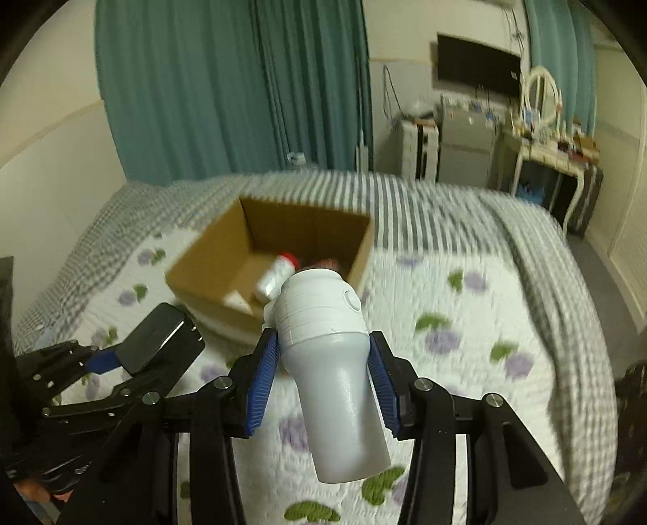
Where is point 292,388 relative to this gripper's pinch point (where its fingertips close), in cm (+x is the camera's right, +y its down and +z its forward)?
(-3.7, 10.2, 14.1)

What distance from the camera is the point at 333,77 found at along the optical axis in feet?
5.528

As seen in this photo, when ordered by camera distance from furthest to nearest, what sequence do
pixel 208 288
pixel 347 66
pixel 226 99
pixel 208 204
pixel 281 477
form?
pixel 347 66 → pixel 226 99 → pixel 208 204 → pixel 208 288 → pixel 281 477

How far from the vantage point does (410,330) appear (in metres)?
0.310

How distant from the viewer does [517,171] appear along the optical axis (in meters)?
1.322

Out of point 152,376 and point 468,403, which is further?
point 152,376

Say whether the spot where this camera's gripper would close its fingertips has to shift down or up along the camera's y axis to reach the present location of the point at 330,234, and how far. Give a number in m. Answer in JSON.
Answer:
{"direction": "up", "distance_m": 0.092}

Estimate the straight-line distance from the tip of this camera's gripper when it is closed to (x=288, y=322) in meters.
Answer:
0.029

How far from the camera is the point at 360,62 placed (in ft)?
5.046

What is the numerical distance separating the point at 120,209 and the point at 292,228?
770mm

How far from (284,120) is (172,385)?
244.3 cm

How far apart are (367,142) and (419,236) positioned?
6.399 feet

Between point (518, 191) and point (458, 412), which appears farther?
point (518, 191)

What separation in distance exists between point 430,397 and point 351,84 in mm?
2347

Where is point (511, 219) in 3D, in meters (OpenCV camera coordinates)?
(0.416, -0.115, 0.426)

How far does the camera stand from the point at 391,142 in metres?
1.927

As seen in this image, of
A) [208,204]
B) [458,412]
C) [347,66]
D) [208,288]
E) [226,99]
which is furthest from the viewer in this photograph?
[347,66]

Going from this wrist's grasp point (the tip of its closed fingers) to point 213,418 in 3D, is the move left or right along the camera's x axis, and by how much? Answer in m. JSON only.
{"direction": "left", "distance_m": 0.032}

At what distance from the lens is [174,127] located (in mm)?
1045

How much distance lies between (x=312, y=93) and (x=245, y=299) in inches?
85.66

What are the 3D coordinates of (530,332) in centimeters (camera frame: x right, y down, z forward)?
(30.6, 9.0, 26.4)

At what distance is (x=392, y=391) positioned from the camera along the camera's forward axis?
0.073 metres

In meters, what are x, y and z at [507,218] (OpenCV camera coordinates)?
(0.404, -0.115, 0.428)

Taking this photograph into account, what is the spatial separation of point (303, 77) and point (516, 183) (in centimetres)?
199.4

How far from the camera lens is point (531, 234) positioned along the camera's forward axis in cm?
38.8

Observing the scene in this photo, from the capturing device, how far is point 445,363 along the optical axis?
267 mm
